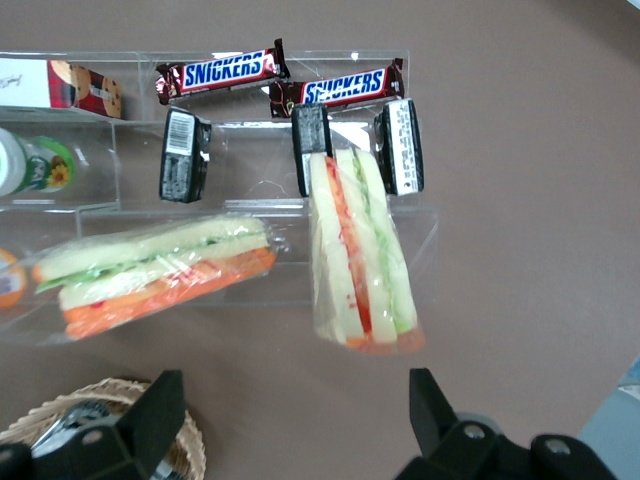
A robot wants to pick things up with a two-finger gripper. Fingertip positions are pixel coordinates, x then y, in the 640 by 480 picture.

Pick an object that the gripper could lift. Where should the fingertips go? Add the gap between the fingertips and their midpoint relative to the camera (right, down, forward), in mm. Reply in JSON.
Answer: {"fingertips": [[147, 148], [233, 169]], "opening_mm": 77, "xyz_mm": [-116, -71, 334]}

